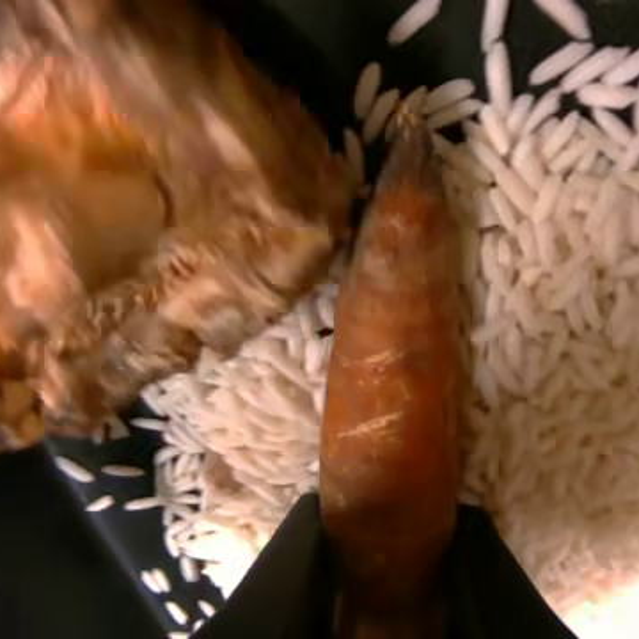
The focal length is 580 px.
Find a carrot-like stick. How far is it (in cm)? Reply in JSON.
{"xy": [391, 464], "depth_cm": 7.4}
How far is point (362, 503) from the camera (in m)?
0.076
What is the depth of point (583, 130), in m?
0.065
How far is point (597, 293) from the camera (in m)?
0.074
